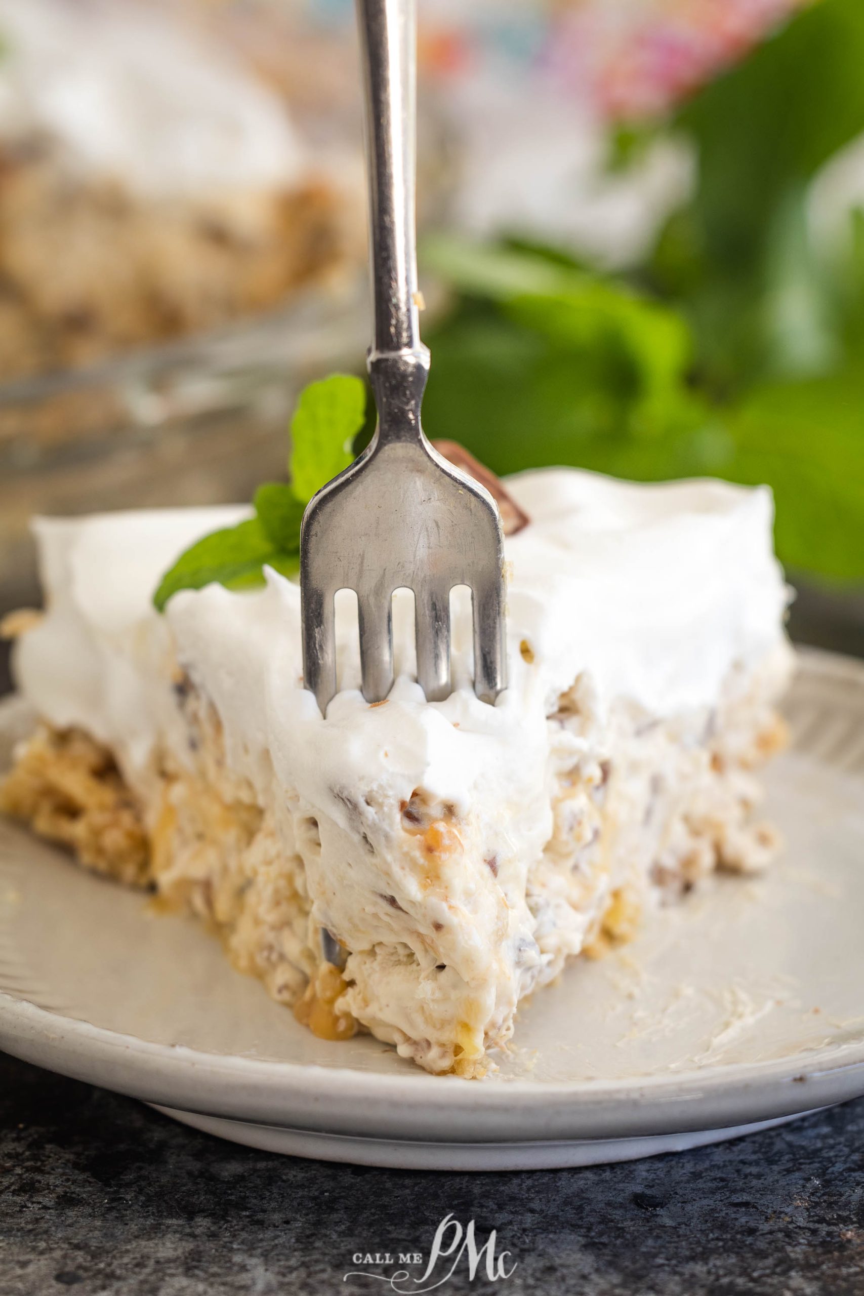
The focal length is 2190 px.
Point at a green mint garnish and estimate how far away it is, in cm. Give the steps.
Pixel: (277, 500)
Opposite edges: (163, 609), (363, 387)
Size in the image = sqrt((363 - 163)**2 + (609 - 387)**2) = 299 px
True size ~ 4.2 cm
Depth = focal length * true size / size in the image = 2190 * 4.2 / 299 = 30.8 cm
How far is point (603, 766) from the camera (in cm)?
29.8
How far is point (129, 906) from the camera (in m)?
0.32
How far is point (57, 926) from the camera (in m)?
0.31
